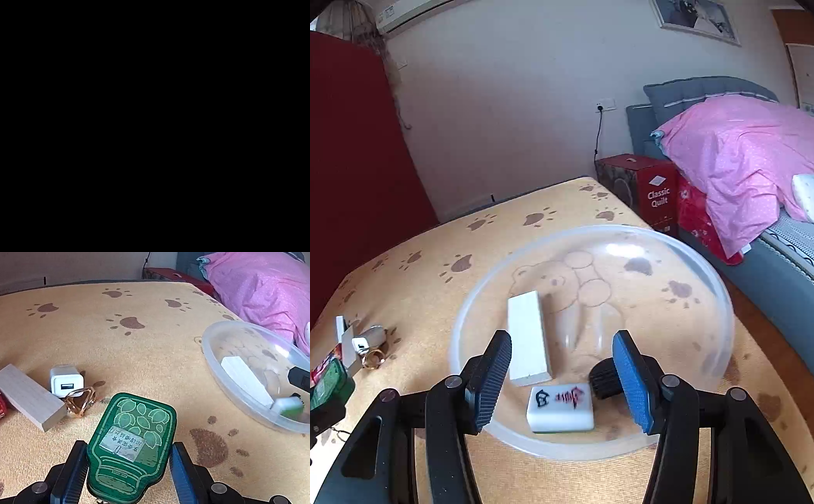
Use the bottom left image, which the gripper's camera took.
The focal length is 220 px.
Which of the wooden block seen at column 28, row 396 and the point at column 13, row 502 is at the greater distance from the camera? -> The wooden block seen at column 28, row 396.
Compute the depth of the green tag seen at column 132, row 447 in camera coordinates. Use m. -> 0.109 meters.
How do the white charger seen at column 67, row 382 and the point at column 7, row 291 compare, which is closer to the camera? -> The white charger seen at column 67, row 382.
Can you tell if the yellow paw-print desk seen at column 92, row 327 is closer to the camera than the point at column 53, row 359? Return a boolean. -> False
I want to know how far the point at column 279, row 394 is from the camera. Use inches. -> 10.9 inches.
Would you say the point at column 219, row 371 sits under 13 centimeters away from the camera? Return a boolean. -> False
